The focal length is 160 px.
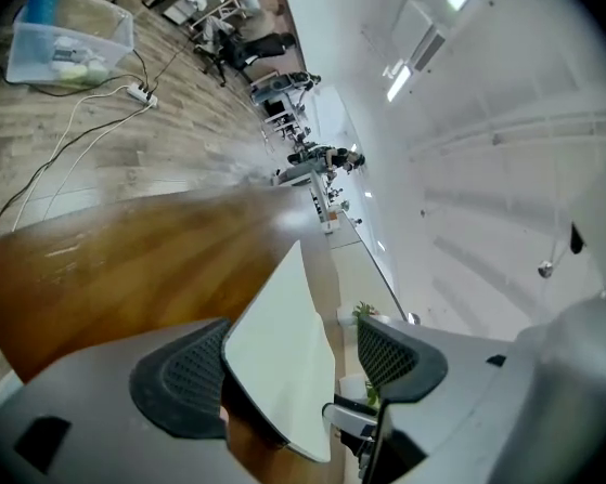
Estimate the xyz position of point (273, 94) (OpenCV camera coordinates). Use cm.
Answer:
(-58.1, -311.3, 266.9)

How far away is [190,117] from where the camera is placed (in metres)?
0.985

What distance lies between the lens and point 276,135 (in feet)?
12.718

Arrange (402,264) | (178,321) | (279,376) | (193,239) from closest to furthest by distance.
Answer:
(178,321) → (193,239) → (279,376) → (402,264)

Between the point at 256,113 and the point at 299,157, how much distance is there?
5.161 ft

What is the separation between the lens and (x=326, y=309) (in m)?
0.444

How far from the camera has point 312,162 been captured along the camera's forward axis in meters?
2.339

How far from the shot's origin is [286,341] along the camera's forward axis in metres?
0.154

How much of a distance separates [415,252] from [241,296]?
18.638 feet

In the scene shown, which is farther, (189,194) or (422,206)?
(422,206)

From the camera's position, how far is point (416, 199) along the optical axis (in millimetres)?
4180

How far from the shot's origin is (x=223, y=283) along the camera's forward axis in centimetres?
11.8

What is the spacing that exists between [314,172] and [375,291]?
5.248 feet

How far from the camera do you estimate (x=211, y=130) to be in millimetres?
1270

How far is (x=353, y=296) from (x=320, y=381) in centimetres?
66.0

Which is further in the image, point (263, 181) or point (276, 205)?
point (263, 181)

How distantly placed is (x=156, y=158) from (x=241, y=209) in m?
1.046

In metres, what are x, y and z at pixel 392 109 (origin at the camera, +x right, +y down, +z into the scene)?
(2.508, -3.586, 3.389)

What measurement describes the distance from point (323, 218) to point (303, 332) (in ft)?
6.056

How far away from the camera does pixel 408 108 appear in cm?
285.8

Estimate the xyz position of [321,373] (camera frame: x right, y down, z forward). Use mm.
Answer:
(31, 209, 220)

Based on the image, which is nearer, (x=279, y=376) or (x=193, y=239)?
(x=193, y=239)

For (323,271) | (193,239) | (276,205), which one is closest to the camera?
(193,239)
